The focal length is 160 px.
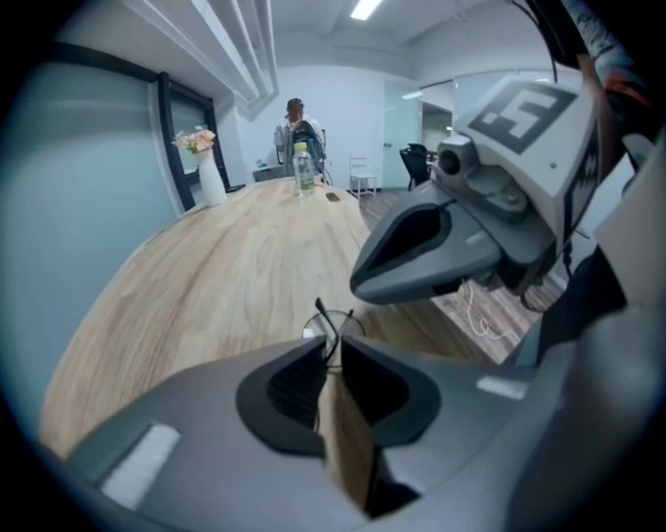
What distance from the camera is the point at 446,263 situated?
8.2cm

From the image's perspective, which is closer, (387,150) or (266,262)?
(266,262)

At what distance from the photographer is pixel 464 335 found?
0.389ft

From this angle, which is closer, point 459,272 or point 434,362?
point 434,362

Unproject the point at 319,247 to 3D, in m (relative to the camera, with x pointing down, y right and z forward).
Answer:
(-0.023, -0.025, 0.251)

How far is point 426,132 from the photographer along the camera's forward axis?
9.395ft

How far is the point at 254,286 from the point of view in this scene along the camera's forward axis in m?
0.187

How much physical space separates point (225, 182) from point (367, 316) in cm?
238.9

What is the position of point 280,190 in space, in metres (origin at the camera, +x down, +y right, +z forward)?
(-0.316, -0.244, 0.640)

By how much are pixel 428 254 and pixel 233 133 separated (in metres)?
2.402

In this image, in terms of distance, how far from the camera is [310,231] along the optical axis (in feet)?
0.983

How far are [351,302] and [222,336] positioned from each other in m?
0.139

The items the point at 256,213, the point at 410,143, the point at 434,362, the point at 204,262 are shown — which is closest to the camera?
the point at 434,362

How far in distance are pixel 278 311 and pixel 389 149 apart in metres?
3.878

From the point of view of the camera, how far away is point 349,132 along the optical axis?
2.537 m

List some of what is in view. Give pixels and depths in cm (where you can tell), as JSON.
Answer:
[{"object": "person", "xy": [297, 126]}, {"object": "long wooden table", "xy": [230, 261], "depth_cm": 23.3}, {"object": "glasses", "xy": [333, 325]}, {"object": "water bottle", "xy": [303, 171]}]

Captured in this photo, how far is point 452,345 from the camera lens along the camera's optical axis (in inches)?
4.46

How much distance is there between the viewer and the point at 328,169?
2.883 m
